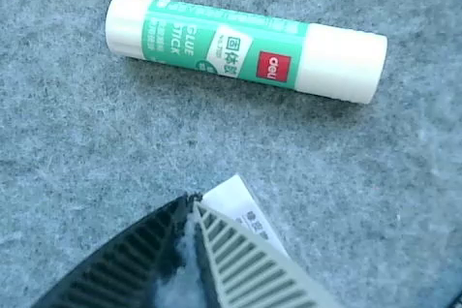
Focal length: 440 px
**Question:** If the green-and-white glue stick @ (308, 58) and the white tag @ (231, 197) swapped places, on which side of the white tag @ (231, 197) would the green-and-white glue stick @ (308, 58) then be in the image, left or right? Answer in JSON.
**Answer:** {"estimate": "left"}

**Question:** When the wrist drifts right in the image from above the white tag @ (231, 197), is it going away from or toward the green-and-white glue stick @ (308, 58)? Answer in JSON.
**Answer:** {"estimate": "toward"}

